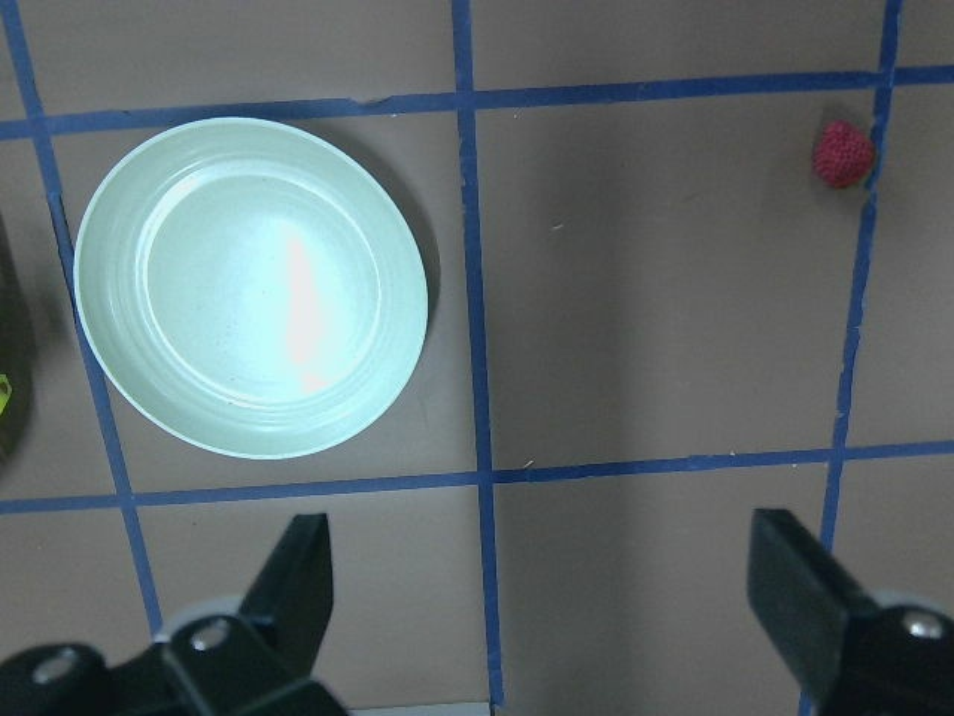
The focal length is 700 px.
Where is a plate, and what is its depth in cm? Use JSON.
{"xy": [249, 272], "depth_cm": 41.5}
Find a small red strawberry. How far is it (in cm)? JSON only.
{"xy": [842, 160], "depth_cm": 38.5}
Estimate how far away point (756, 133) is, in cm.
40.5
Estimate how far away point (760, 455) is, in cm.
47.2
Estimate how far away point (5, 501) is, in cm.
46.2
